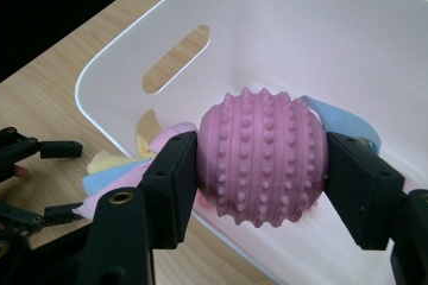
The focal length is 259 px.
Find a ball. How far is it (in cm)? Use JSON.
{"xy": [262, 160], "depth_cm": 8.9}
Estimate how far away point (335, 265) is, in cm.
22.2
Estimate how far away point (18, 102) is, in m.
0.364
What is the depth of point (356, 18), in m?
0.192
